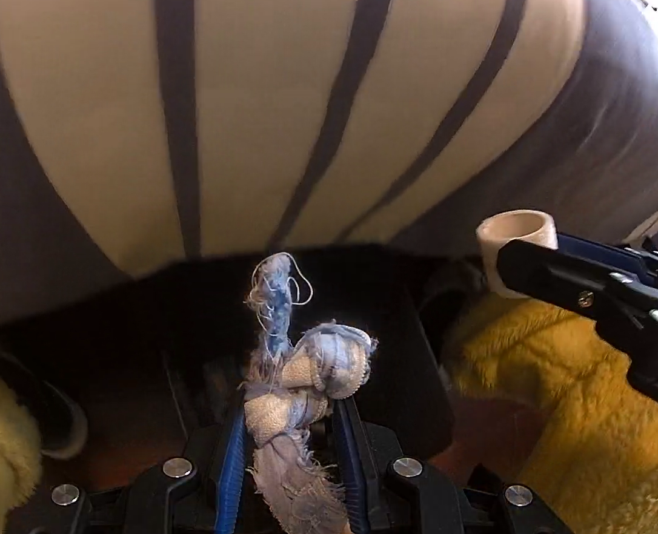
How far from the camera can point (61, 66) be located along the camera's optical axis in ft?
0.215

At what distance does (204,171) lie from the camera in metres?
0.127

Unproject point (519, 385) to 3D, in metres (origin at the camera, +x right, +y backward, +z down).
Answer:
(0.201, -0.338, 0.117)

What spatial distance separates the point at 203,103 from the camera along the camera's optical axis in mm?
97

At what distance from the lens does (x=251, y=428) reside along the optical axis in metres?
0.097

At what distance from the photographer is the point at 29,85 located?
6.4cm

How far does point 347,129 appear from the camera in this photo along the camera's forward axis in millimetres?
130

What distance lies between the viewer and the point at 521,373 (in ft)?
1.092

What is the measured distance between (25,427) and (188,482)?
283 millimetres

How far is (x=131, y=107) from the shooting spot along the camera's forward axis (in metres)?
0.087

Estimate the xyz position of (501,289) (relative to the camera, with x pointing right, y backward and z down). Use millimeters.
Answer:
(68, -136, 7)

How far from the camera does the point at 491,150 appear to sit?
0.167 m

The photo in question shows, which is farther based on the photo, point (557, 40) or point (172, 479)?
point (557, 40)

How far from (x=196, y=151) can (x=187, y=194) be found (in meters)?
0.028

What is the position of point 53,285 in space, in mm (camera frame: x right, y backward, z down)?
(-145, -159, 6)

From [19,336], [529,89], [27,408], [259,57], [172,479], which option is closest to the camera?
[172,479]

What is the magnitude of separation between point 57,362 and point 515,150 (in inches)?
19.50

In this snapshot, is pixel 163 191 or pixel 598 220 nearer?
pixel 163 191

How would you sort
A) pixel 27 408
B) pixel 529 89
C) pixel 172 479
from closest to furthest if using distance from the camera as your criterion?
pixel 172 479 < pixel 529 89 < pixel 27 408

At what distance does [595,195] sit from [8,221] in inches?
13.27

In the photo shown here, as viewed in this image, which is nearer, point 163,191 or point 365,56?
point 365,56

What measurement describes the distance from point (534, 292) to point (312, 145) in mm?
95

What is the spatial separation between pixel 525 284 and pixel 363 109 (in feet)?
0.271
